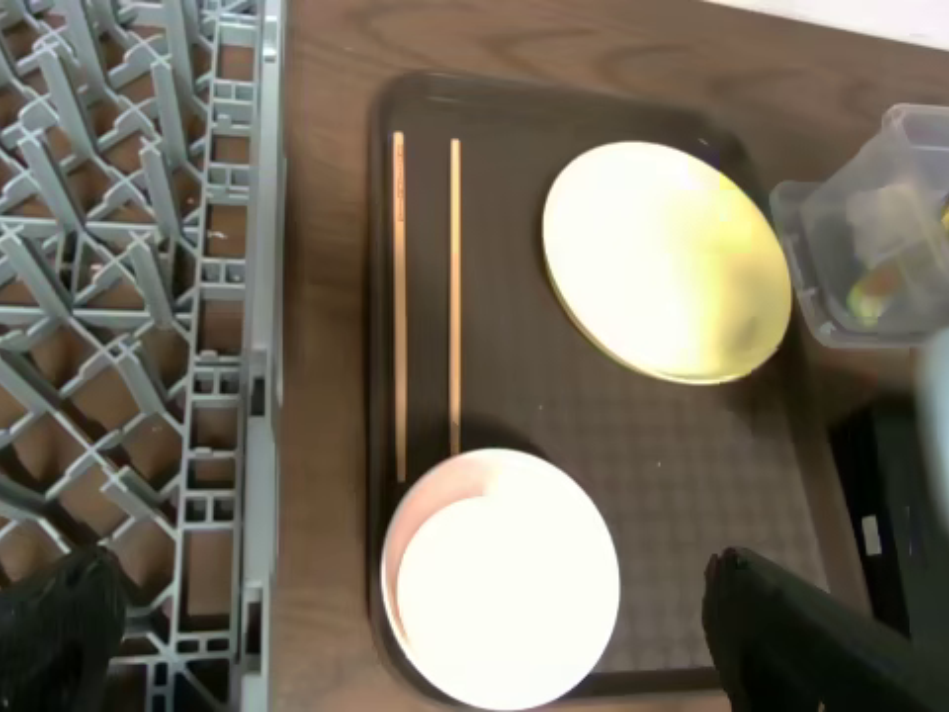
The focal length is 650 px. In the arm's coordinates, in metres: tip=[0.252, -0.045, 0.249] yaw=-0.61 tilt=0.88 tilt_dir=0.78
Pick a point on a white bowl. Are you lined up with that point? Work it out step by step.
White bowl: pixel (503, 580)
Going straight down, the gripper lands at: (295, 615)
Offset right in the picture ≈ 0.109 m
Offset up in the picture ≈ 0.019 m
Picture right, in the arm's axes = (cos(yaw), sin(yaw)) = (cos(-0.61), sin(-0.61)) = (0.820, -0.573)
Picture up, in the arm's axes = (-sin(yaw), cos(yaw)) = (0.573, 0.820)
Move = offset right × picture right + offset up × picture up = 0.109 × (0.820, -0.573) + 0.019 × (0.573, 0.820) = (0.100, -0.047) m
Goal = tip + move = (0.252, -0.045) + (0.100, -0.047) = (0.352, -0.092) m
Distance to move = √(0.100² + (-0.047)²) = 0.110 m
Lined up (within 0.02 m)? 0.110 ≥ 0.02, so no
